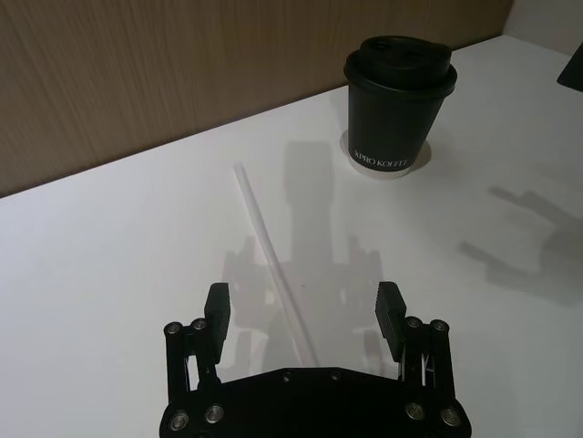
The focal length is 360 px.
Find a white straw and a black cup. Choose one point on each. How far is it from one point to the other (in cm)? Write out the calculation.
White straw: pixel (304, 349), depth: about 22.8 cm
Black cup: pixel (402, 78), depth: about 26.6 cm
Difference across the image: about 20.2 cm
Depth difference = 26.6 - 22.8 = 3.8 cm
Distance = sqrt(difference across the image^2 + depth difference^2) = sqrt(20.2^2 + 3.8^2) = 20.6 cm
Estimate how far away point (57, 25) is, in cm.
27.1
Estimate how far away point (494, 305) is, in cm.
24.9
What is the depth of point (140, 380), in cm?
21.5
